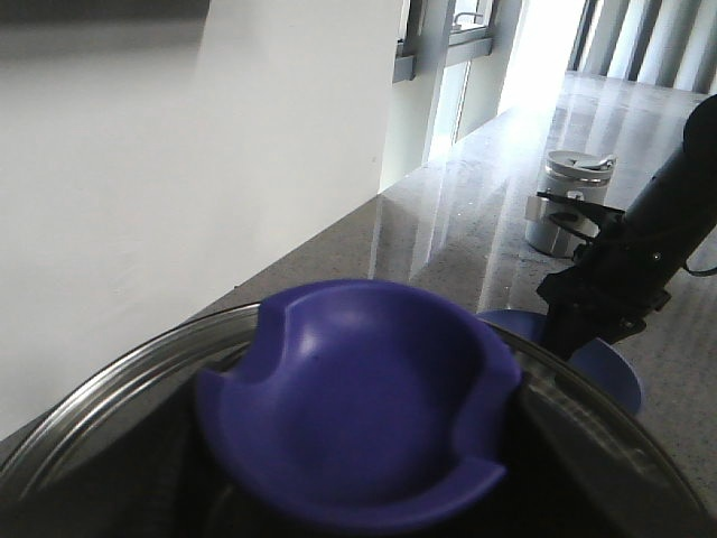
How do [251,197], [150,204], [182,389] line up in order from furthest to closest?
[251,197], [150,204], [182,389]

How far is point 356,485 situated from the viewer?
0.092 m

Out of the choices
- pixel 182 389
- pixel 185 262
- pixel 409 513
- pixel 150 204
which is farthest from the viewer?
pixel 185 262

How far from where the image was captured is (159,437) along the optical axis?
0.090 m

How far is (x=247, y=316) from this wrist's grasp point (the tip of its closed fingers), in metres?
0.070

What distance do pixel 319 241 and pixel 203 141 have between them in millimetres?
252

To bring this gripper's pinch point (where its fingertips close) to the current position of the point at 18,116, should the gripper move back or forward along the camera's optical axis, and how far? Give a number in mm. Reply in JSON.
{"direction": "forward", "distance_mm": 217}

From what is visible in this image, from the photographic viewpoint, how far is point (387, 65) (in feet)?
2.510

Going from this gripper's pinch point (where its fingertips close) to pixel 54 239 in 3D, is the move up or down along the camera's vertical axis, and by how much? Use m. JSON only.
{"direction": "up", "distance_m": 0.038}

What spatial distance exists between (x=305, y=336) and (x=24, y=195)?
1.035 ft

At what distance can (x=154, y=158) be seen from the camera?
43.7 centimetres

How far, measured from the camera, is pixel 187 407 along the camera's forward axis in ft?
0.316

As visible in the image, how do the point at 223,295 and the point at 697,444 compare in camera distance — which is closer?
the point at 697,444

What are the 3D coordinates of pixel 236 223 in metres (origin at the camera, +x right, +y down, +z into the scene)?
(-0.125, -0.023, 0.562)

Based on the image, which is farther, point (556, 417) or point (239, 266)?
point (239, 266)

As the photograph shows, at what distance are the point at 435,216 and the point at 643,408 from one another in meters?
0.394

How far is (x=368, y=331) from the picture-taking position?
0.384ft

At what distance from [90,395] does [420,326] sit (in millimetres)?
87

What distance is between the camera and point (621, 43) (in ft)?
7.083

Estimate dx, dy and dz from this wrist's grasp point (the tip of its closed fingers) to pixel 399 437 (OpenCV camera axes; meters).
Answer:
(0.008, 0.001, -0.017)

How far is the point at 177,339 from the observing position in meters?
0.165

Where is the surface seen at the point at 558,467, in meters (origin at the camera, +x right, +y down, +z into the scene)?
(0.031, 0.034, 0.087)

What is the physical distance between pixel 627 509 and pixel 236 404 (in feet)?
0.199

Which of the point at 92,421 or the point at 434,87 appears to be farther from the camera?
the point at 434,87

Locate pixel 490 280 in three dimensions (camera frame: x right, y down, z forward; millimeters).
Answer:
(158, 42, 669)

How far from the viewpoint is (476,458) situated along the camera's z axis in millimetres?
89

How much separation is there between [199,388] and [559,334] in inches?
16.77
